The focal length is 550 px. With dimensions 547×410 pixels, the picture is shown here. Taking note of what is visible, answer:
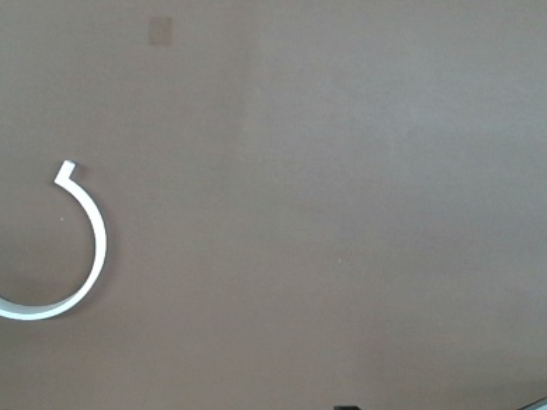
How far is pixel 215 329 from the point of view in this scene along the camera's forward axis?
602 millimetres

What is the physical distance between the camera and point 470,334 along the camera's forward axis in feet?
2.15

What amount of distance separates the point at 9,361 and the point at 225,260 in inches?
10.34

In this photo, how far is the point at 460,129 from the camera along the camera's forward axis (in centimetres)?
63.1

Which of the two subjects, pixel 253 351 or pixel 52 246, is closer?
pixel 52 246

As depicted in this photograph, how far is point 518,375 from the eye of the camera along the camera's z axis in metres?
0.67

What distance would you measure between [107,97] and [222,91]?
12.2cm

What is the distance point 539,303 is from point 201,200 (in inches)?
16.24

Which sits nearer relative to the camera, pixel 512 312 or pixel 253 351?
pixel 253 351

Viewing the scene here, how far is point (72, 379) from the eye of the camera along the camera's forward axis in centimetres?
57.7

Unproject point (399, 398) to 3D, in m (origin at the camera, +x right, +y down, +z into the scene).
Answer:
(0.144, 0.225, 0.648)

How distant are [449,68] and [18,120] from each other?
0.47 m

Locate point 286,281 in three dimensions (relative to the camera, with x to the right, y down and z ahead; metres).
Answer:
(0.013, 0.085, 0.611)

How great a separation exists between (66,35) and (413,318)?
1.611ft

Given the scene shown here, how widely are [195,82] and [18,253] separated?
0.865 ft

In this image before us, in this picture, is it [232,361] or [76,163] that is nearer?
[76,163]

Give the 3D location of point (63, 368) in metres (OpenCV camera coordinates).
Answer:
(-0.232, 0.181, 0.575)

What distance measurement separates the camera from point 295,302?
615mm

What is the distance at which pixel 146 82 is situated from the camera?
1.850 feet

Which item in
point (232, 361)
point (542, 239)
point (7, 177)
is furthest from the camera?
point (542, 239)

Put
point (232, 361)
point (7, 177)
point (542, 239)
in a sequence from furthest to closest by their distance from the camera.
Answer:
point (542, 239) > point (232, 361) > point (7, 177)

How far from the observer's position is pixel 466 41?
2.040 ft

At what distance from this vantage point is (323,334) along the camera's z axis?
62.5 cm
